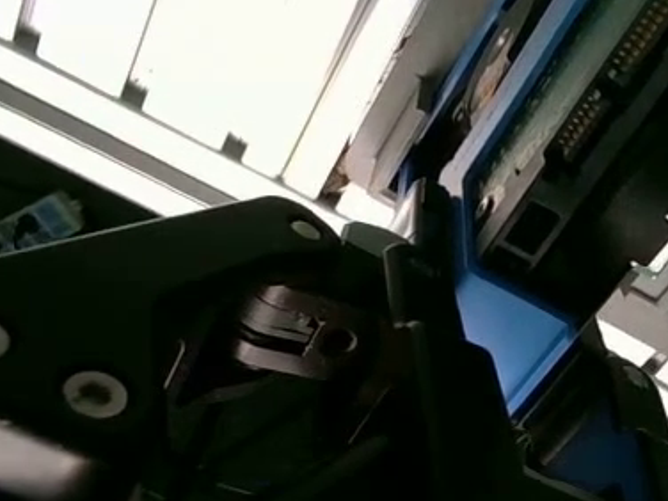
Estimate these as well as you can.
How far is the disk at <622, 41> from where the picture was taken? A rough figure will do. Answer in a sentence. Answer: Along the camera's viewing axis, the disk at <622, 41> is 11 centimetres out.
What's the spatial distance between the disk at <622, 41> and the surface at <278, 86>? A rough figure will do. Answer in a sentence. Answer: From the disk at <622, 41> to the surface at <278, 86> it is 17 centimetres.
The surface at <365, 423> and the surface at <278, 86>: which one is nearer to the camera? Answer in a sentence. Answer: Of the surface at <365, 423> and the surface at <278, 86>, the camera is closer to the surface at <365, 423>.
Need the farther of the surface at <25, 45> and the surface at <59, 343> from the camera. Answer in a sentence. Answer: Of the surface at <25, 45> and the surface at <59, 343>, the one with the larger depth is the surface at <25, 45>.
Depth estimate for the surface at <457, 333>, please. A rough figure will do. Answer in a sentence. Answer: The range from the camera to the surface at <457, 333> is 10 centimetres.
Depth estimate for the surface at <638, 41>, please. A rough figure will do. Answer in a sentence. Answer: Relative to the camera, the surface at <638, 41> sits at a depth of 11 centimetres.
